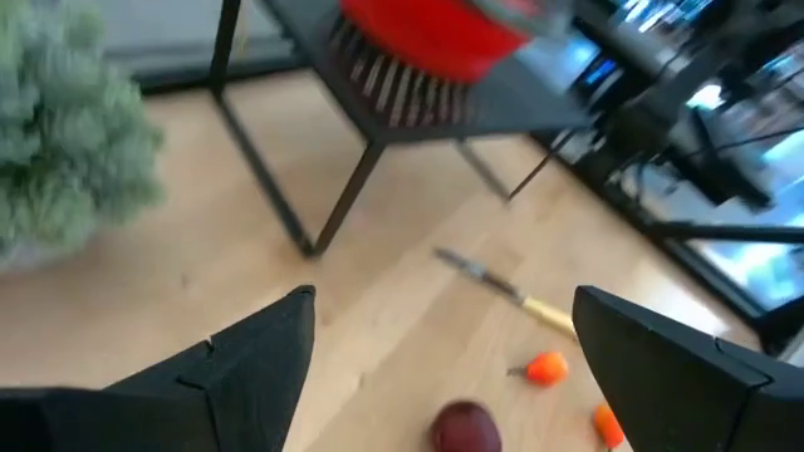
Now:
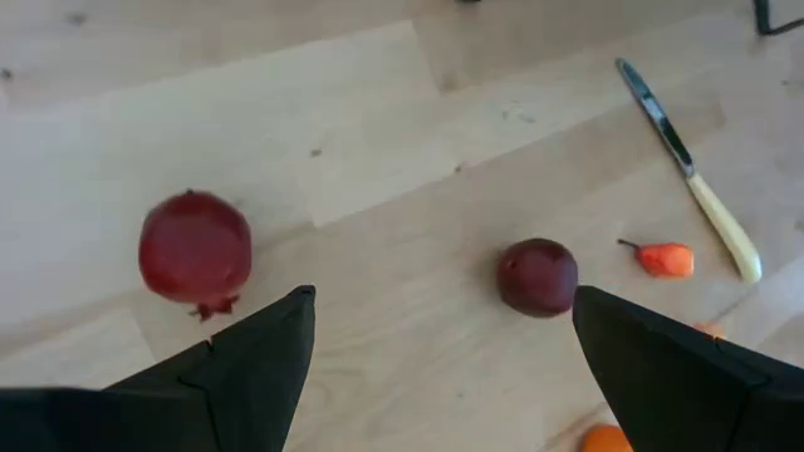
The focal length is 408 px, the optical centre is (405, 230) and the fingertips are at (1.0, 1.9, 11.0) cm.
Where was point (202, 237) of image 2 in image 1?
out of view
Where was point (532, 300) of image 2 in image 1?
out of view
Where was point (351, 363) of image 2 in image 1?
out of view
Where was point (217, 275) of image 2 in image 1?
out of view
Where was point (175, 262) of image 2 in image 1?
out of view
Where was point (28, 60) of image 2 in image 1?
out of view
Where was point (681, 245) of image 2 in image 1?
[547, 351]
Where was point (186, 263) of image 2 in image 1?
out of view
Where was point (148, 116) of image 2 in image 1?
out of view
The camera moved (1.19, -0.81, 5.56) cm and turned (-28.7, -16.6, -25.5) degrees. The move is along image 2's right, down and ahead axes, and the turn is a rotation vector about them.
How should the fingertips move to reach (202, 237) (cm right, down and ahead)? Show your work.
Same point in image 1: out of view, so can't triangulate
Depth by eye ≈ 15.5 cm
Right of the camera = (x - centre x) × depth / focal length = (202 - 405) × 15.5 / 408 = -7.7 cm
Down from the camera = (y - centre y) × depth / focal length = (237 - 230) × 15.5 / 408 = 0.3 cm
From the fingertips = (right, down, depth) - fingertips = (-7.7, 0.3, 15.5) - (1.0, 1.9, 11.0) = (-8.7, -1.6, 4.5) cm
Between the fingers? no
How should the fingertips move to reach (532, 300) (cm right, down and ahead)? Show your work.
Same point in image 1: out of view, so can't triangulate
Depth by eye ≈ 21.9 cm
Right of the camera = (x - centre x) × depth / focal length = (532 - 405) × 21.9 / 408 = 6.8 cm
Down from the camera = (y - centre y) × depth / focal length = (300 - 230) × 21.9 / 408 = 3.8 cm
From the fingertips = (right, down, depth) - fingertips = (6.8, 3.8, 21.9) - (1.0, 1.9, 11.0) = (5.8, 1.9, 10.9) cm
Between the fingers? no
